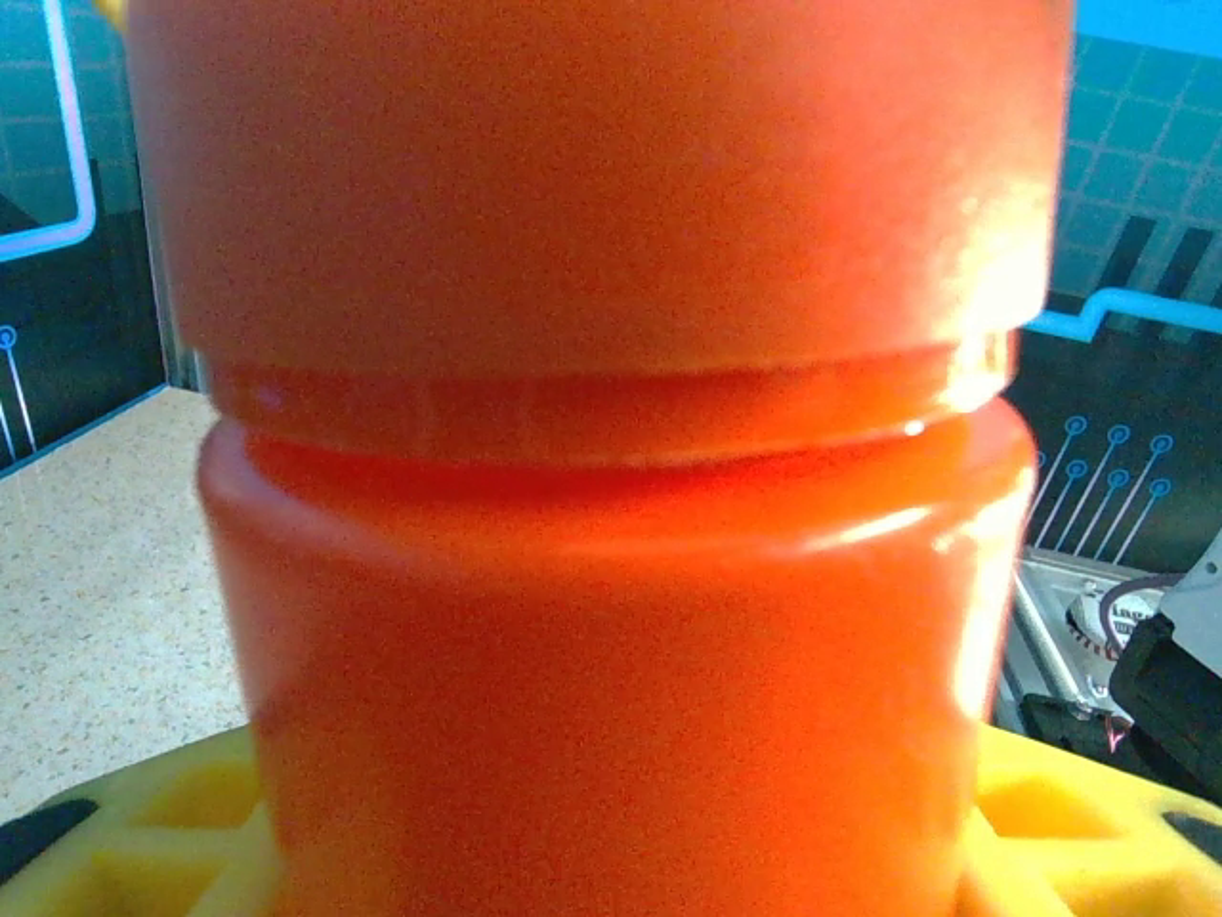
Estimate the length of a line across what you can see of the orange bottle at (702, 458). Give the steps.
Physical size: about 6.0 cm
Edges: (203, 458), (1030, 458)
Size in pixels = 1030 - 203 = 827 px
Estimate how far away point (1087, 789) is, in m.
0.064
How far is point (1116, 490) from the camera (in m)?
0.648
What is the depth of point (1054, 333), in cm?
60.1
